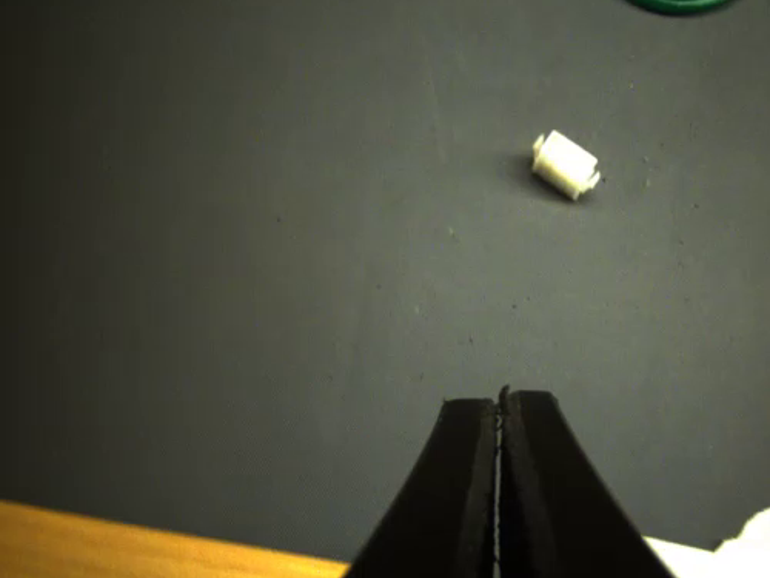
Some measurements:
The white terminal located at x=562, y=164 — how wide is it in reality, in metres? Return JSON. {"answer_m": 0.017}
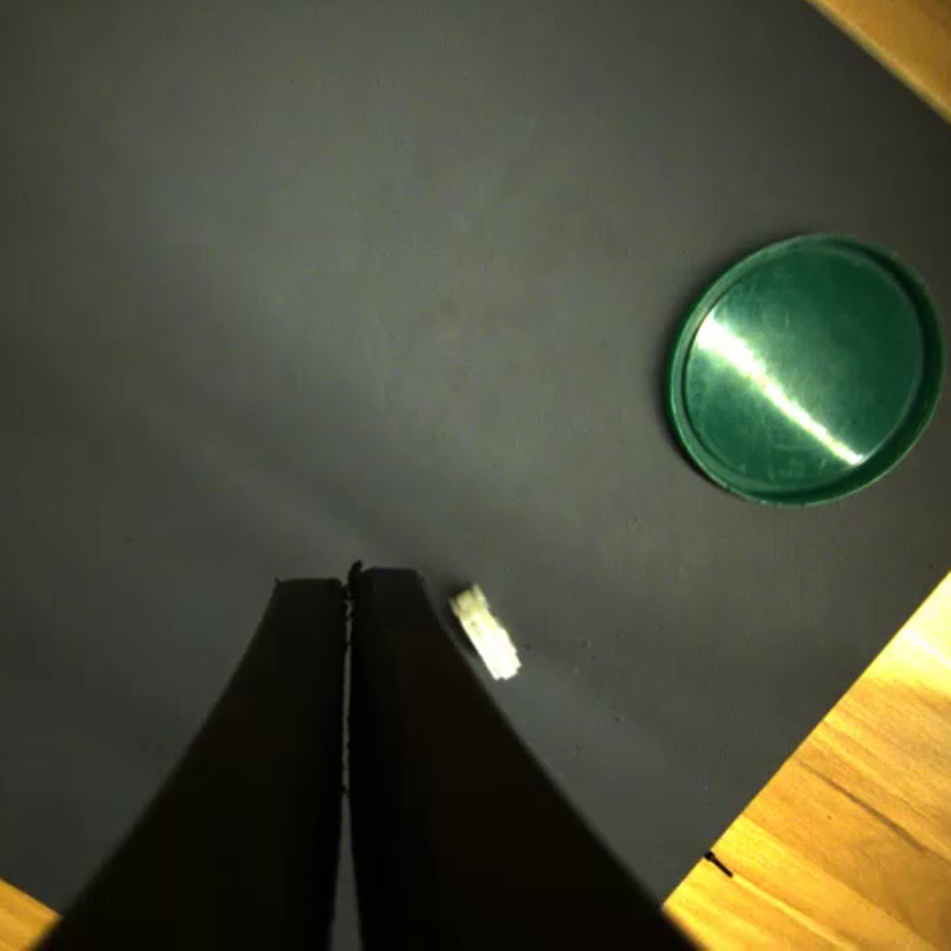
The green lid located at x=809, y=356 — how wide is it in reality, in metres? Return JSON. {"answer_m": 0.075}
